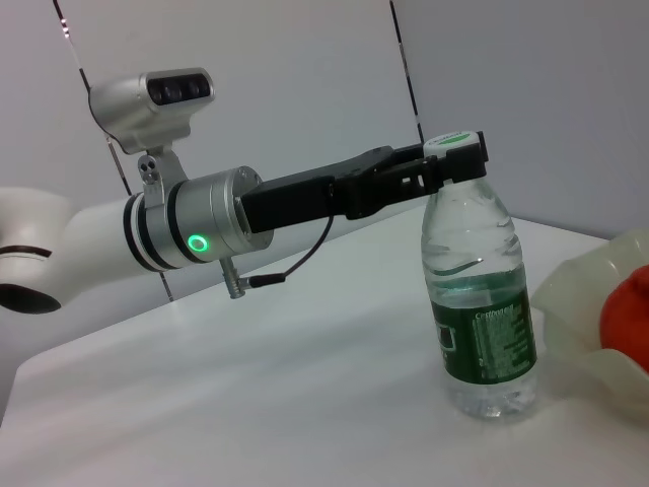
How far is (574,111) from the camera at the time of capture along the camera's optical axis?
0.595 metres

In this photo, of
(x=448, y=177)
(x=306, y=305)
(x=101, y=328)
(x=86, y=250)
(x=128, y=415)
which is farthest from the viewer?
(x=101, y=328)

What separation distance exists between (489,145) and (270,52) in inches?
11.78

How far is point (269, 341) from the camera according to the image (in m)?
0.597

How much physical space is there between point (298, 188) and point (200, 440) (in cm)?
22.0

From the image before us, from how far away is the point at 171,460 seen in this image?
1.481 feet

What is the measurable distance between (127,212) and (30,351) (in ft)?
1.465

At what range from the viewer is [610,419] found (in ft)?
1.207

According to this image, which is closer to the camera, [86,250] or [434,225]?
[434,225]

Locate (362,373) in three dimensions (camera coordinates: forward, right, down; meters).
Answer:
(0.492, 0.025, 0.103)

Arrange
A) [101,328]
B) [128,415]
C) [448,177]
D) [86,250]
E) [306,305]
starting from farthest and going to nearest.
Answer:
[101,328]
[306,305]
[128,415]
[86,250]
[448,177]

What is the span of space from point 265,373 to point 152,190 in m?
0.205

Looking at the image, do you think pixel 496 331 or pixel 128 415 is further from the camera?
pixel 128 415

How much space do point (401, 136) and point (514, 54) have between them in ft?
0.820

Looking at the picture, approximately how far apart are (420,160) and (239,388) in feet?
0.899

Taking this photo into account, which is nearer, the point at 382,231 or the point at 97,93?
the point at 97,93

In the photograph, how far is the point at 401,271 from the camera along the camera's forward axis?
0.677 m

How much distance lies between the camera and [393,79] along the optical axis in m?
0.847

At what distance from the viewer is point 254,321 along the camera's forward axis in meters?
0.654

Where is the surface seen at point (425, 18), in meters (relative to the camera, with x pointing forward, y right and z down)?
(0.764, 0.116, -0.280)

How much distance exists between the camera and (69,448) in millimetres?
508

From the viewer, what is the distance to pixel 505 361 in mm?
375

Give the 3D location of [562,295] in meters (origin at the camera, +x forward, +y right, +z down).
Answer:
(0.427, 0.159, 0.035)
